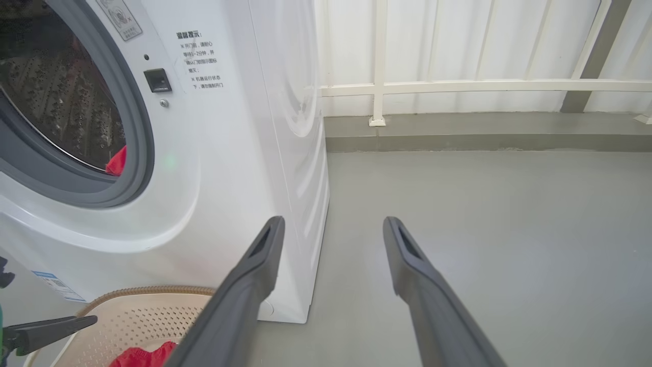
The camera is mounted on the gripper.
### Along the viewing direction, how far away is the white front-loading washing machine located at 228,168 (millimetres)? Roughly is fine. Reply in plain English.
Looks like 283 millimetres.

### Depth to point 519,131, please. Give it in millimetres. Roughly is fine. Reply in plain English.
That's 996 millimetres.

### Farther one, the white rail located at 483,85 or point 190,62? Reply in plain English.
It would be the white rail located at 483,85.

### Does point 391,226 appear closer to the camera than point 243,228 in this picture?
yes

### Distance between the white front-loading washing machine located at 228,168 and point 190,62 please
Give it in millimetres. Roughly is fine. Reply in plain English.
Roughly 107 millimetres in a straight line.

